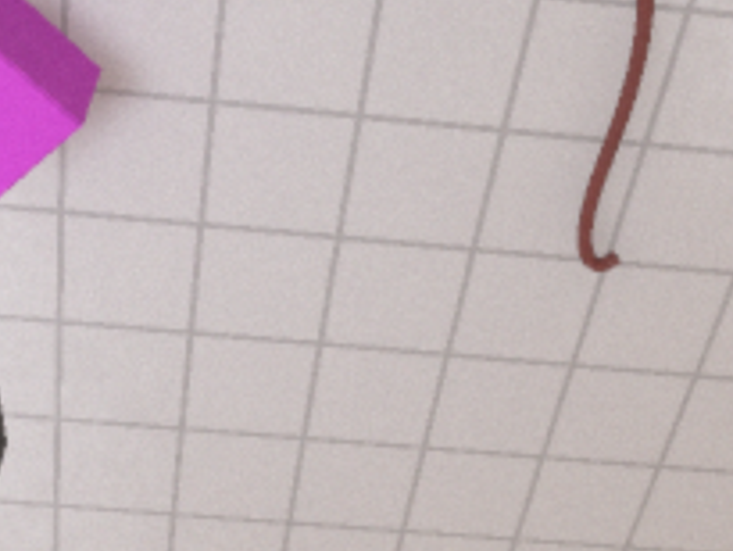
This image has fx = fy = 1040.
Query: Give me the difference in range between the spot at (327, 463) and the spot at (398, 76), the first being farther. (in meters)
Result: 0.121
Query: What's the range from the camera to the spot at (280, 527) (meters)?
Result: 0.541
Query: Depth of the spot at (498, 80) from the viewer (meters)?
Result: 0.400
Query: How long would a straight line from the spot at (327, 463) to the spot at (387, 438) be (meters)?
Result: 0.033
